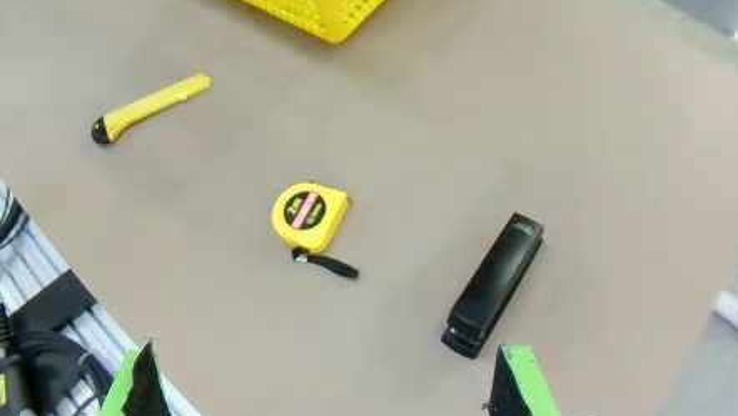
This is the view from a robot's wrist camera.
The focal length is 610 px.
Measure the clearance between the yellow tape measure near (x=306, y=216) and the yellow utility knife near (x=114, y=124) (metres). 0.182
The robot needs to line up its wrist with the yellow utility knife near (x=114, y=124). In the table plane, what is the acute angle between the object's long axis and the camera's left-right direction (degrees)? 32
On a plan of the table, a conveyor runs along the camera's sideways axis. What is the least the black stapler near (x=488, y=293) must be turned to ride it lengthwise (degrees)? 57
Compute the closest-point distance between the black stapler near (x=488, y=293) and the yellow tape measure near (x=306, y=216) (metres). 0.098
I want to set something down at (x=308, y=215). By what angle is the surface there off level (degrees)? 1
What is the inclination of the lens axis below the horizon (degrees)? 62
